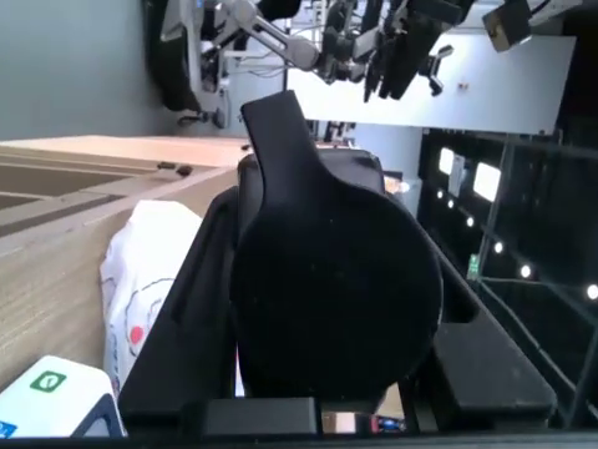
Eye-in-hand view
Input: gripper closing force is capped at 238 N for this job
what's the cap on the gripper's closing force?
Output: the closing force is capped at 238 N.
Input: Depth to the point at (131, 247), please. Give it in centimeters. Leave out the unit.
Output: 35.1
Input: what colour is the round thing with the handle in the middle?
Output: black
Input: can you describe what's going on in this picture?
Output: a dark gripper is holding a round black object with a flat handle sticking out, right up close to the camera. there's a wooden surface and a crinkled white bag on the left, and robot arms near the top. the view looks turned sideways, with a dark area and bright lights on the right.
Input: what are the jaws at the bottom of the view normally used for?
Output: gripping and holding objects
